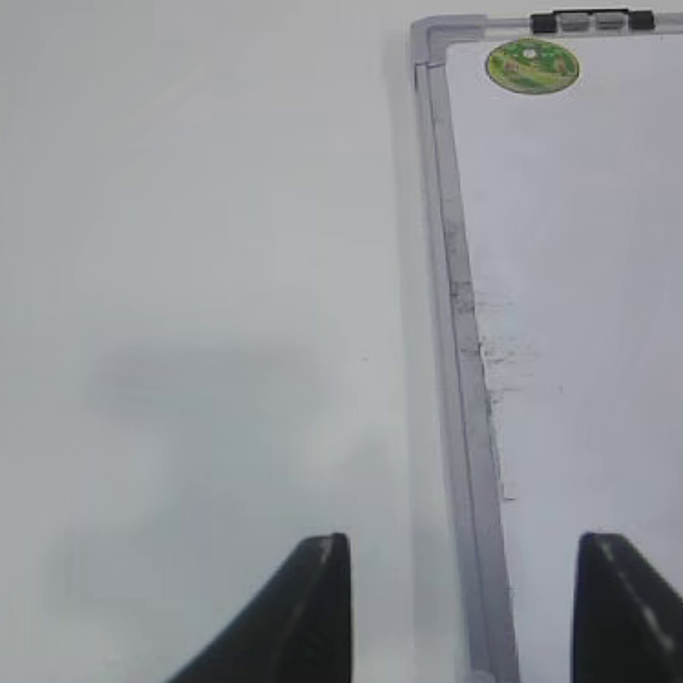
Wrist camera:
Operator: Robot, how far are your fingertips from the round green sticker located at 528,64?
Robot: About 42.3cm from the round green sticker located at 528,64.
